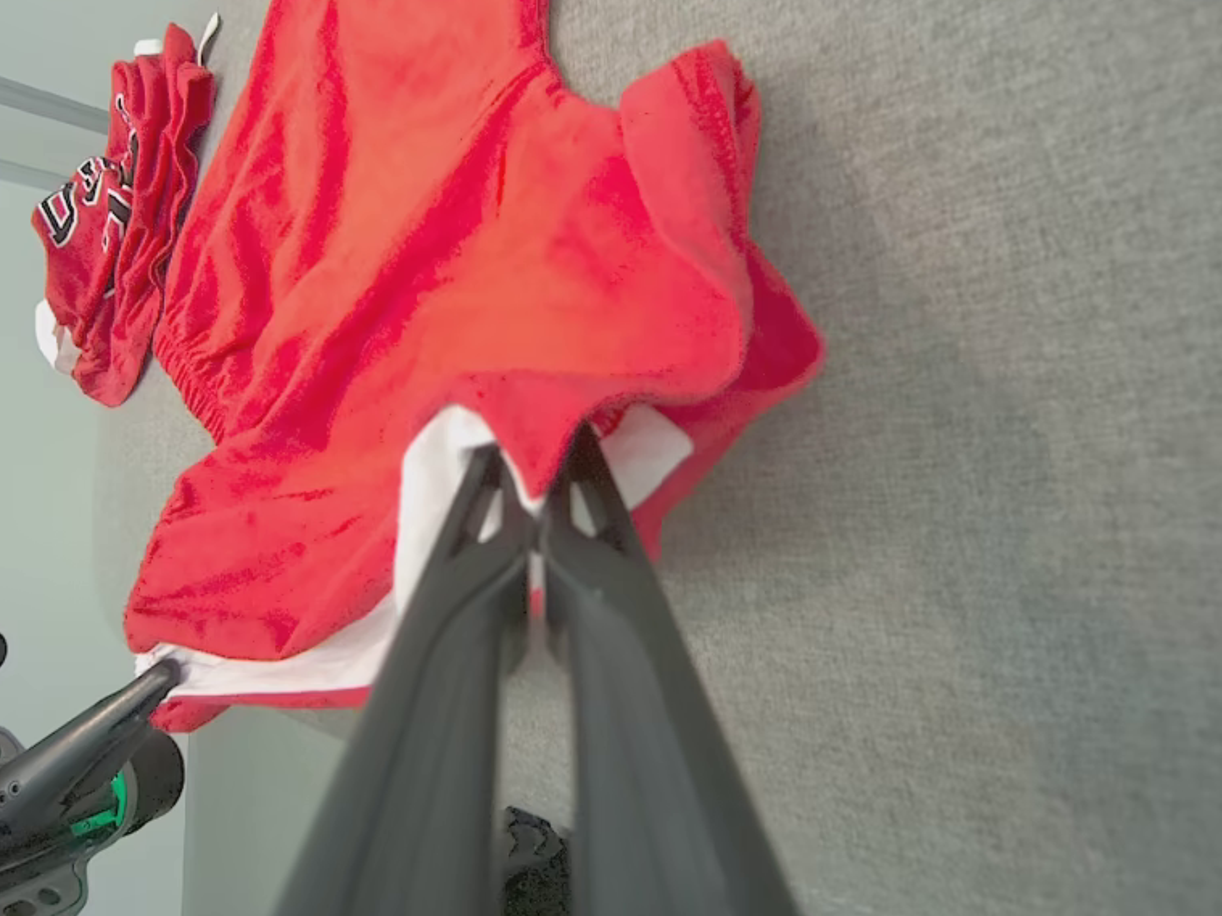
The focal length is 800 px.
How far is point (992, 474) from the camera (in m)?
0.137
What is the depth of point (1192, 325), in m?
0.115
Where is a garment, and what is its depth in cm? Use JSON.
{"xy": [102, 219], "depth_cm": 49.4}
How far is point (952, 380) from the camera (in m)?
0.141
